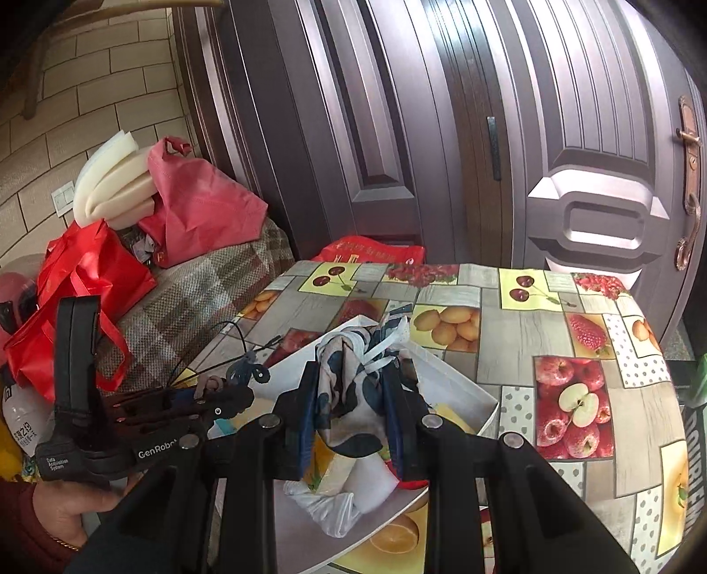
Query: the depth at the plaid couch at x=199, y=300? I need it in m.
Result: 0.566m
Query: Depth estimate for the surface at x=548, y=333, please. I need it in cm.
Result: 33.8cm
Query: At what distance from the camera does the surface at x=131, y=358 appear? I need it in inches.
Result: 16.7in
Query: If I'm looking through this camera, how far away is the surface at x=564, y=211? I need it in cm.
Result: 53.3cm
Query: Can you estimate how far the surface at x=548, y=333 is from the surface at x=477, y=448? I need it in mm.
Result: 382mm
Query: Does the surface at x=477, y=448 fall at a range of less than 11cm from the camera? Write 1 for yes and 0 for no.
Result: 1
